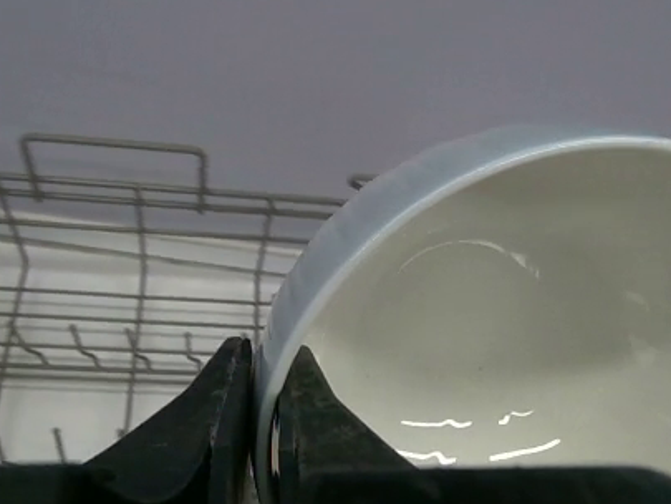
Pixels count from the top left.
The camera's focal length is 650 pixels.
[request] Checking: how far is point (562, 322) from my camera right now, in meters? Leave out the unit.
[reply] 0.174
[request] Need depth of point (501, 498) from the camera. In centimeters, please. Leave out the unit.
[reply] 3.3
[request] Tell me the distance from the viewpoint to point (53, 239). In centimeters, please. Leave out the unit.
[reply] 63.6
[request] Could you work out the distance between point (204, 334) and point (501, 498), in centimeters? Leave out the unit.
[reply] 60.5
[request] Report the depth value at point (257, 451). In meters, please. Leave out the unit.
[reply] 0.114
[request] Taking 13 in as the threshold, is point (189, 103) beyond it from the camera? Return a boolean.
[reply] true
